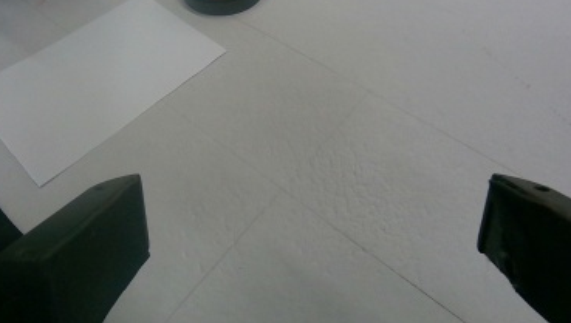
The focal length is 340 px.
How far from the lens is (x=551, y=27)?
25.7 centimetres

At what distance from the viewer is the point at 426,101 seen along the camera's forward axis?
222 millimetres

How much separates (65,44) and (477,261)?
30.6cm

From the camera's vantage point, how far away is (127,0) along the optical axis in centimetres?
27.3

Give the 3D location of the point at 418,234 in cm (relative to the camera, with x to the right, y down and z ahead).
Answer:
(7.0, 3.9, 17.8)

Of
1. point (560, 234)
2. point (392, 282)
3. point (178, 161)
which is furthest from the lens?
point (178, 161)

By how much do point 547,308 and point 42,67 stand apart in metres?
0.30

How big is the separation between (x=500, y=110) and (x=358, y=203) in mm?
118

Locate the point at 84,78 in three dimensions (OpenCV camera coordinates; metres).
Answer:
(-0.140, -0.058, 0.232)

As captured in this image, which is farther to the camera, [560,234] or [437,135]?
[437,135]

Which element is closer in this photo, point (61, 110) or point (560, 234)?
point (560, 234)

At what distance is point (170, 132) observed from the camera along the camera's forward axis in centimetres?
21.0

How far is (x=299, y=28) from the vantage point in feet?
0.84

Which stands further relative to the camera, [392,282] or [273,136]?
[273,136]

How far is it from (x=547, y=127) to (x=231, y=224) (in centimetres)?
20.3

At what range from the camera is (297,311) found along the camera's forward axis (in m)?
0.16

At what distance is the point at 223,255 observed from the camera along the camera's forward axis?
17.2cm

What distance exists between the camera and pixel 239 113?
21.7 cm

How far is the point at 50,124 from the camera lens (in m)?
0.21

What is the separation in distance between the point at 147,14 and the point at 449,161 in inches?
9.66

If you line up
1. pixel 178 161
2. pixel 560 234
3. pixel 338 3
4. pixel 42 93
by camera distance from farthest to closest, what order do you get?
1. pixel 338 3
2. pixel 42 93
3. pixel 178 161
4. pixel 560 234

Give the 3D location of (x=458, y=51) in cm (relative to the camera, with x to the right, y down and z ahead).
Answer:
(12.5, -7.9, 24.4)

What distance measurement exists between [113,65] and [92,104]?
0.04 m
